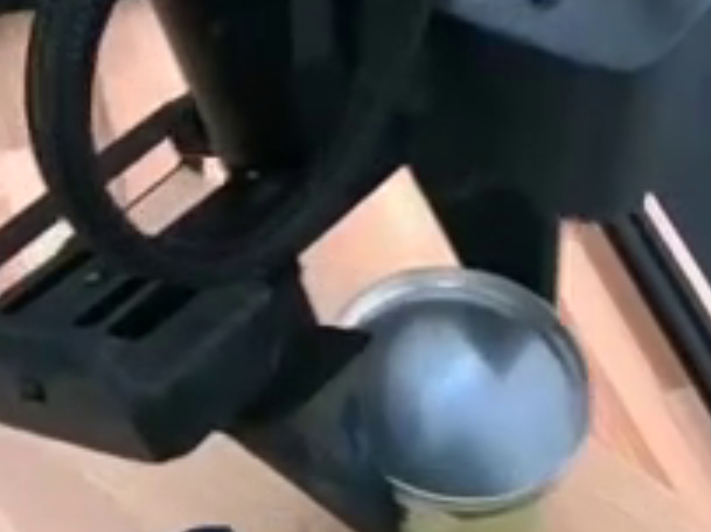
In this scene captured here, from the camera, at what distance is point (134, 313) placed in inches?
7.66

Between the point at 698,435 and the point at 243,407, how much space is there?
0.410 m

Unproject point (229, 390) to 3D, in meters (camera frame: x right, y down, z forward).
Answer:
(-0.020, 0.021, 0.196)

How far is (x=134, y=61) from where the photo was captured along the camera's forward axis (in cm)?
68.5

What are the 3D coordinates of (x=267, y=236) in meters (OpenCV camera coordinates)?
(-0.014, -0.005, 0.203)

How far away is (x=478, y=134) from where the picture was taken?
8.15 inches

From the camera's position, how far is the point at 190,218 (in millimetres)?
217

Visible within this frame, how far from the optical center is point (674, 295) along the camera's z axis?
0.592 m

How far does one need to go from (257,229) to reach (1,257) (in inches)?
7.63

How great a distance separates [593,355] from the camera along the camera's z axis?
582mm

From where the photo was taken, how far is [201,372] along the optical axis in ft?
0.624

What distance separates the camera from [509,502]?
0.259 metres

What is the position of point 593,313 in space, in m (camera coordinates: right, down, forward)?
(0.129, 0.025, 0.598)

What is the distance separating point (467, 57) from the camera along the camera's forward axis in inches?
7.82

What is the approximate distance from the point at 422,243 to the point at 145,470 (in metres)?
0.278
